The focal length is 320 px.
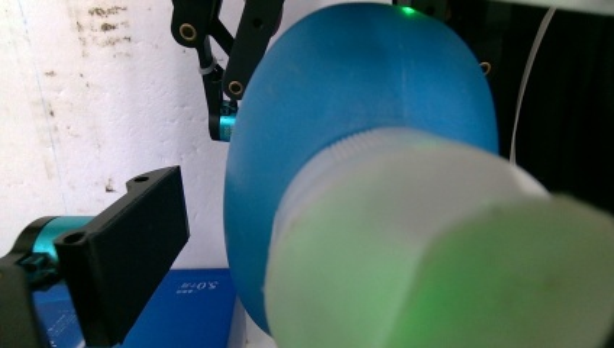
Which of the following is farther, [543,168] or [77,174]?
[543,168]

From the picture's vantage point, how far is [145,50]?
251mm

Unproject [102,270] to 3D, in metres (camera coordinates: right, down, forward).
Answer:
(-0.047, 0.022, 0.071)

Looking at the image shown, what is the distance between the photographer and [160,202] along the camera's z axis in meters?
0.096

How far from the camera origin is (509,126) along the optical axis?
1.150ft

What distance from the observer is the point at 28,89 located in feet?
0.825

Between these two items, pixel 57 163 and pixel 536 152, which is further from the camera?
pixel 536 152

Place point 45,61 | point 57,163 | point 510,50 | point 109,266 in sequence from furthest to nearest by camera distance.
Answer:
point 510,50, point 57,163, point 45,61, point 109,266

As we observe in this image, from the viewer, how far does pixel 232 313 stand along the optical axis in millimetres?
249

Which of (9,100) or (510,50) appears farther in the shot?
(510,50)

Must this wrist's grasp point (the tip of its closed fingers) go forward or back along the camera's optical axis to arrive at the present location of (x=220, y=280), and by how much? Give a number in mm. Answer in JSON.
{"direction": "forward", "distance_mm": 176}

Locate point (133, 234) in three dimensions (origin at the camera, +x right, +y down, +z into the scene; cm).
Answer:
(-4.6, 1.6, 8.3)

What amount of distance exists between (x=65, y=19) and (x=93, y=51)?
28mm

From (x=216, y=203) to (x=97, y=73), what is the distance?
0.144 meters

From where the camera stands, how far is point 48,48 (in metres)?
0.245

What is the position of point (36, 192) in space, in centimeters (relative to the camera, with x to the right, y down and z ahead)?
(-23.8, 1.6, 27.4)

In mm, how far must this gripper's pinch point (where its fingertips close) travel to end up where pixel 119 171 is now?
239

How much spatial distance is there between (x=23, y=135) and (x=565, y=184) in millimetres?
516

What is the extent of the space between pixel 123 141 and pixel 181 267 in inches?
5.09

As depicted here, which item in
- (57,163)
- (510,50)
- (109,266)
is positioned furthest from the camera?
(510,50)

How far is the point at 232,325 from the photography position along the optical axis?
24.0 cm

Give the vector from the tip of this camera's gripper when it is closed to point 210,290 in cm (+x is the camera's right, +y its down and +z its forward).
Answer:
(-9.4, 9.4, 16.0)

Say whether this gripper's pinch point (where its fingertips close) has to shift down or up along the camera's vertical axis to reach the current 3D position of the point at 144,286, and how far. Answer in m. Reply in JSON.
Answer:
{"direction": "down", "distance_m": 0.024}

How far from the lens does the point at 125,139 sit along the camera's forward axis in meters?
0.269

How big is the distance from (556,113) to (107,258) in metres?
0.388

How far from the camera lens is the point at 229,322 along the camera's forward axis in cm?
24.0

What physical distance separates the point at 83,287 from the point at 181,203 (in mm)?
43
